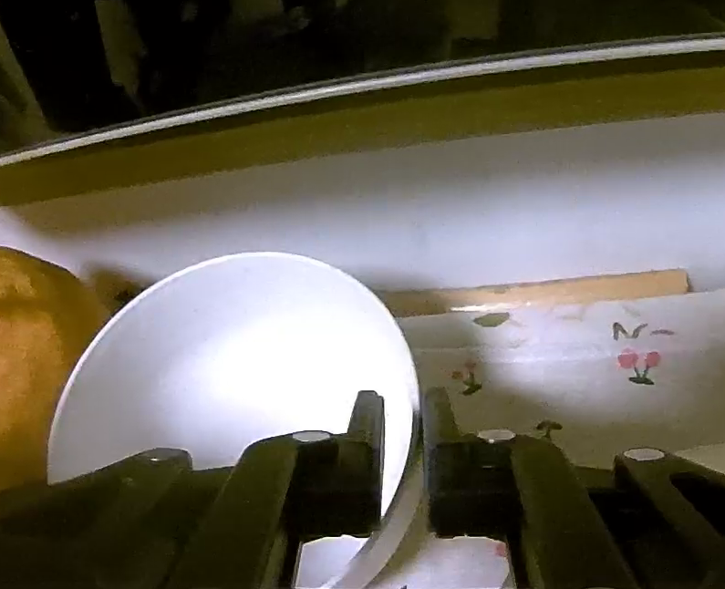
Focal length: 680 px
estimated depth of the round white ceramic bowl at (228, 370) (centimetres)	20
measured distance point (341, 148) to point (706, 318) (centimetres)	13
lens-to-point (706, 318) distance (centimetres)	20
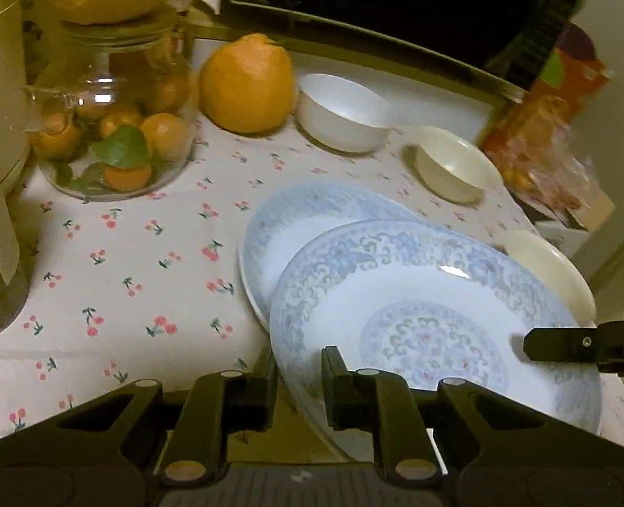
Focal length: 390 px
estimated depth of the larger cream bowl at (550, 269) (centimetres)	35
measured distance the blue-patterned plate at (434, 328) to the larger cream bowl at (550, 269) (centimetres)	24
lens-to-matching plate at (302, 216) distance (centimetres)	29
